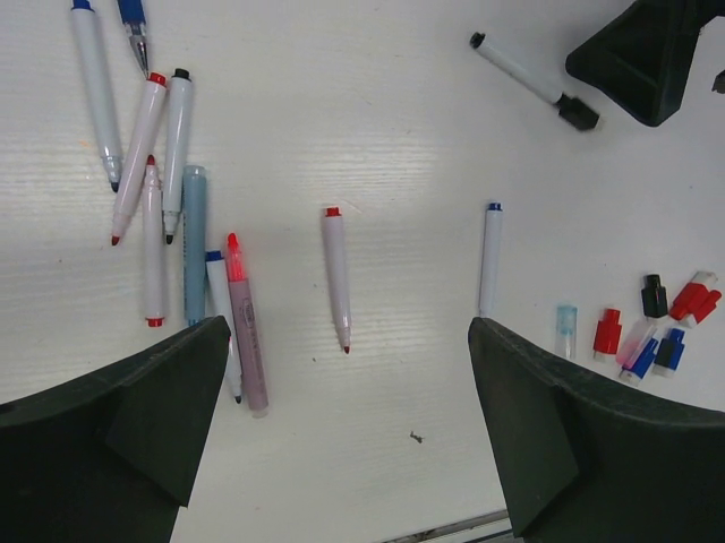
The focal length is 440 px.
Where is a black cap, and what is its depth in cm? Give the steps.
Position in the image: (574, 112)
Edge pixels: (559, 99), (595, 127)
Size in the image = sqrt((595 - 559)^2 + (127 - 99)^2) = 46 px
True size ≈ 3.1 cm
Distance from the camera = focal length * true size / size in the image = 440 * 3.1 / 46 = 29.7 cm
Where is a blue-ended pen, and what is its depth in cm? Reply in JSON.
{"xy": [195, 174], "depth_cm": 22.8}
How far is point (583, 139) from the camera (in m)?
0.310
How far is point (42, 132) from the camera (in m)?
0.209
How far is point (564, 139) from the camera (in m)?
0.305
